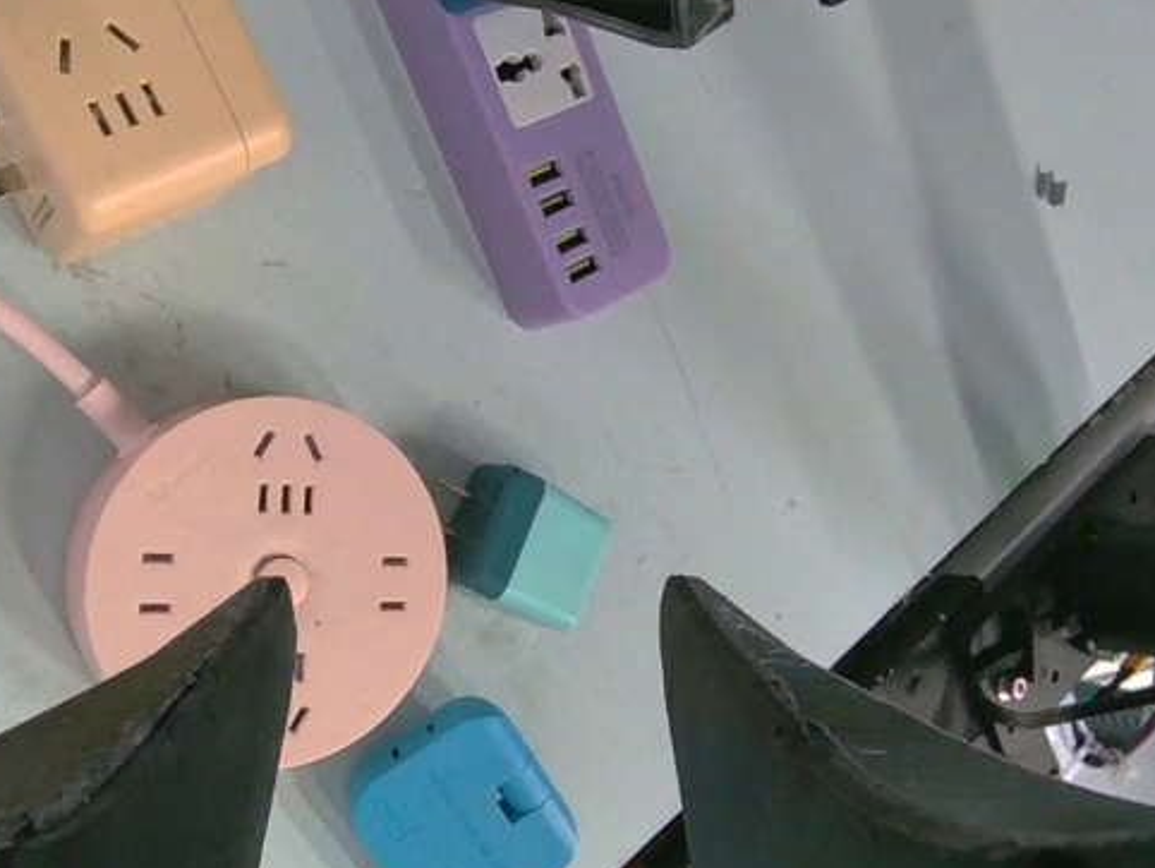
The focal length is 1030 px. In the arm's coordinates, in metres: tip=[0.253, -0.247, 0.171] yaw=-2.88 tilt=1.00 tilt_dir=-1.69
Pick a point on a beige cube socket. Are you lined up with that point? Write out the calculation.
Beige cube socket: pixel (121, 111)
Going straight down, the gripper lands at: (216, 553)
Error right in the picture ~ -0.030 m
Error up in the picture ~ 0.099 m
Picture right, in the arm's axes = (cos(yaw), sin(yaw)) = (cos(-2.88), sin(-2.88)) = (-0.966, -0.259)
Picture up, in the arm's axes = (-sin(yaw), cos(yaw)) = (0.259, -0.966)
Move = error right * picture right + error up * picture up = -0.030 * (-0.966, -0.259) + 0.099 * (0.259, -0.966) = (0.055, -0.088) m
New position = tip + move = (0.253, -0.247) + (0.055, -0.088) = (0.308, -0.335) m
Length of the move = sqrt(0.055**2 + (-0.088)**2) = 0.104 m
Lined up (within 0.02 m)? 0.104 >= 0.02, so no
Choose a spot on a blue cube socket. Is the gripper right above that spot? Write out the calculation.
Blue cube socket: pixel (458, 811)
Going straight down, the gripper lands at: (216, 553)
Error right in the picture ~ 0.075 m
Error up in the picture ~ -0.081 m
Picture right, in the arm's axes = (cos(yaw), sin(yaw)) = (cos(-2.88), sin(-2.88)) = (-0.966, -0.259)
Picture up, in the arm's axes = (-sin(yaw), cos(yaw)) = (0.259, -0.966)
Move = error right * picture right + error up * picture up = 0.075 * (-0.966, -0.259) + (-0.081) * (0.259, -0.966) = (-0.093, 0.059) m
New position = tip + move = (0.253, -0.247) + (-0.093, 0.059) = (0.160, -0.188) m
Length of the move = sqrt((-0.093)**2 + 0.059**2) = 0.110 m
Lined up (within 0.02 m)? 0.110 >= 0.02, so no
